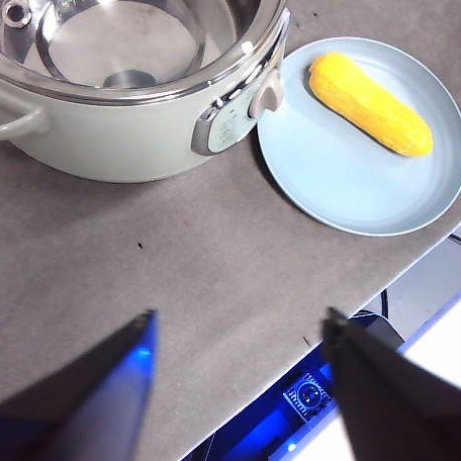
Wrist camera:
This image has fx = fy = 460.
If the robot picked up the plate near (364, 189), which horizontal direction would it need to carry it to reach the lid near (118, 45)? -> left
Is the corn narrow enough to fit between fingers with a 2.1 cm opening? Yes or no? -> No
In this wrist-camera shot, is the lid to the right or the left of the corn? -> left
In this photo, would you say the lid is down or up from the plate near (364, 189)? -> up
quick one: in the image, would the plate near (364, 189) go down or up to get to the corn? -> up
